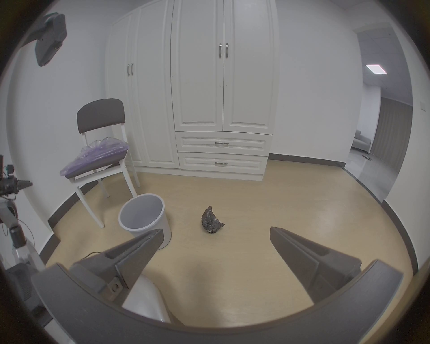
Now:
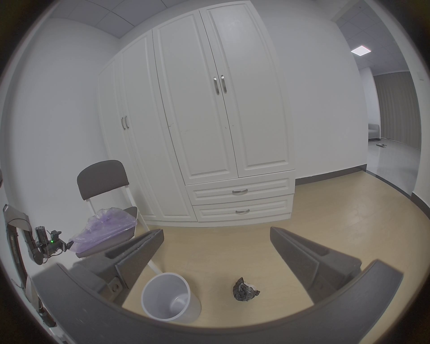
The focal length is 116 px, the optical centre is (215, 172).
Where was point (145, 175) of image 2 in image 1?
[139, 119]
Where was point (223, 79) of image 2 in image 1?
[227, 47]
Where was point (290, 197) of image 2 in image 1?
[264, 159]
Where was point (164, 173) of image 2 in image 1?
[158, 119]
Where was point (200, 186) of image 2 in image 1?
[188, 134]
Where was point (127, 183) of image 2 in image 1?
[123, 121]
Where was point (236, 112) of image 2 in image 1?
[231, 75]
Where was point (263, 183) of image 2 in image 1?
[242, 140]
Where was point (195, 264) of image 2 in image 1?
[172, 201]
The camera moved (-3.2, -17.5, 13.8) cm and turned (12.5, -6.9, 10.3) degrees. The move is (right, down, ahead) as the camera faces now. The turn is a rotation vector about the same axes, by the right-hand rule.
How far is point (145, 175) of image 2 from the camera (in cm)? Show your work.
In image 1: (139, 119)
Lens distortion: too large to triangulate
Depth ≈ 90.0 cm
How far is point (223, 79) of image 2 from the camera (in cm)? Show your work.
In image 1: (227, 47)
Lens distortion: too large to triangulate
Depth ≈ 57.2 cm
